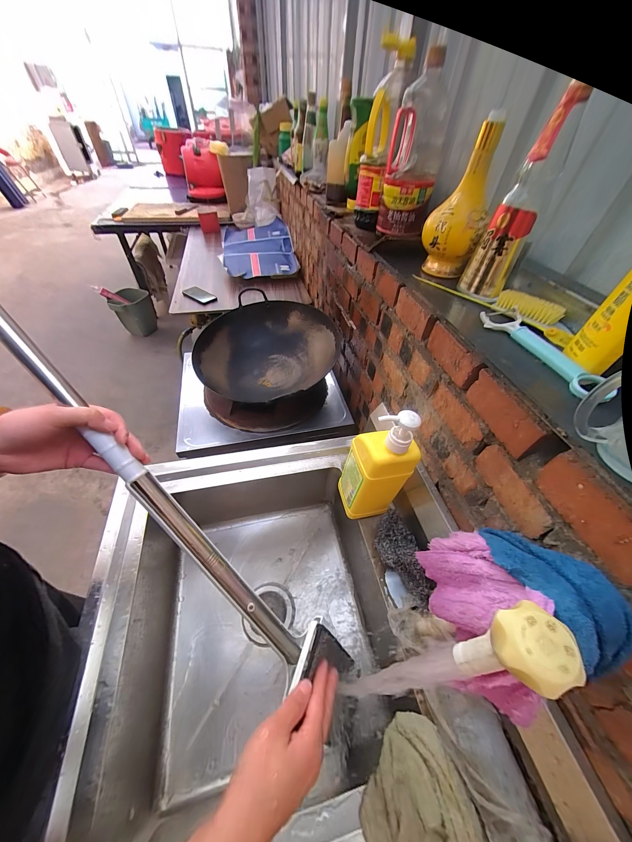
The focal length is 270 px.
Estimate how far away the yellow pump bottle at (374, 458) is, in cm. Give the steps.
Endpoints: (407, 410), (350, 519)
True span ≈ 21.5 cm
Span in the image = √((407 - 350)² + (519 - 410)²) = 123 px
Depth = focal length · true span / span in the image = 270 · 21.5 / 123 = 47.2 cm
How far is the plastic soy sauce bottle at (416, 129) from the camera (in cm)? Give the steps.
Endpoints: (437, 43), (398, 238)
True span ≈ 42.6 cm
Span in the image = √((437 - 398)² + (238 - 43)²) = 199 px
Depth = focal length · true span / span in the image = 270 · 42.6 / 199 = 57.8 cm
